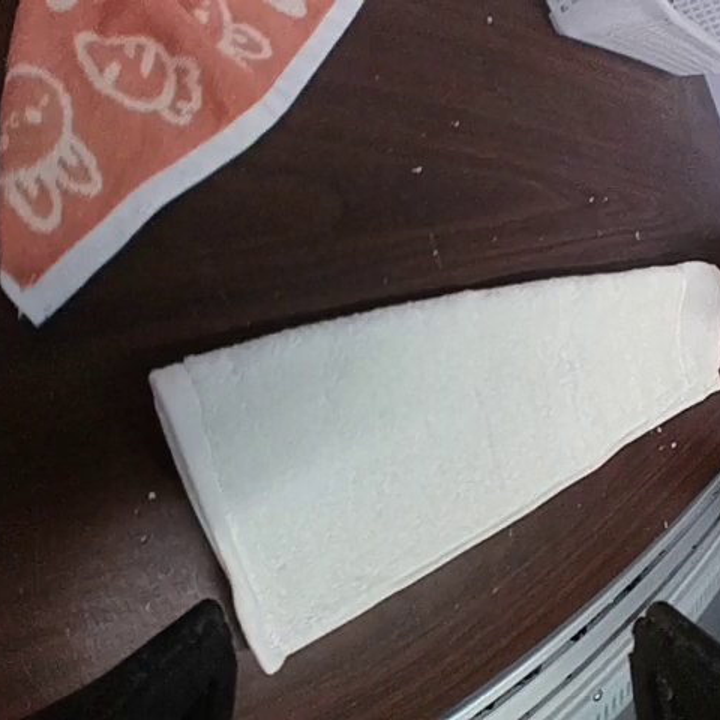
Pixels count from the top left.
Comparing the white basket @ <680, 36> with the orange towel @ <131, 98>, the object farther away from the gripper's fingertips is the white basket.
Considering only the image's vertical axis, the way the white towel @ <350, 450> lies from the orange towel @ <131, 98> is down.
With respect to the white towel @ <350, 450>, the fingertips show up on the right side of the frame.
